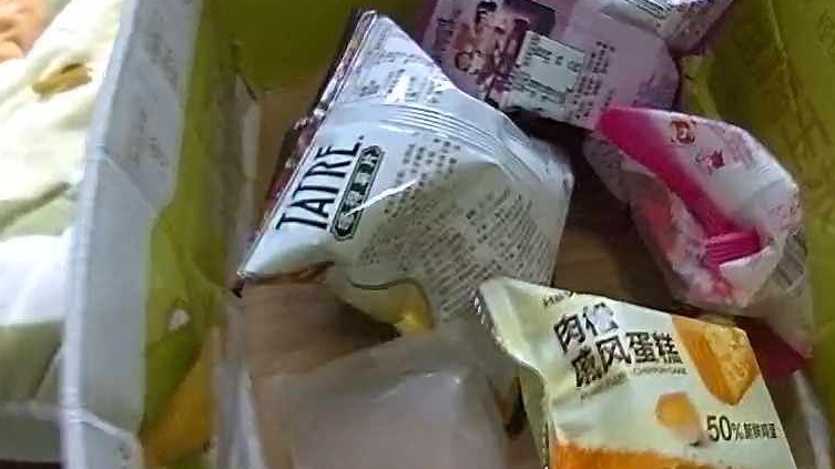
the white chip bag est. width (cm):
9
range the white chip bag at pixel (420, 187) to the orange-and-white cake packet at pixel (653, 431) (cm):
10
